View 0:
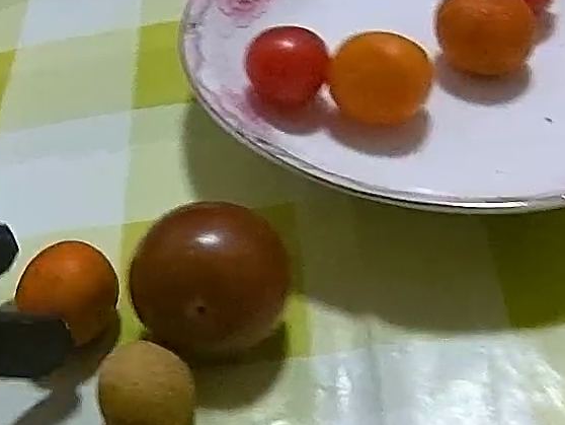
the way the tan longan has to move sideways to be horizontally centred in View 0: right.
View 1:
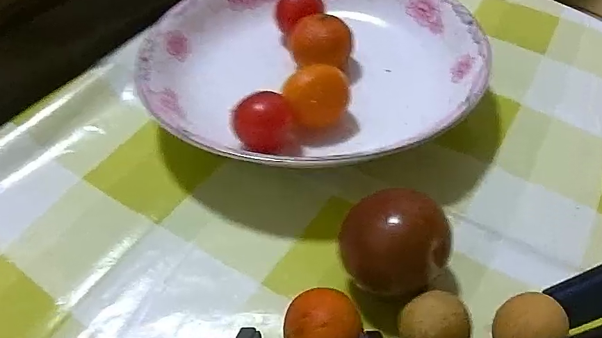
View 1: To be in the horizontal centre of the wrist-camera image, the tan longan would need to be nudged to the left.
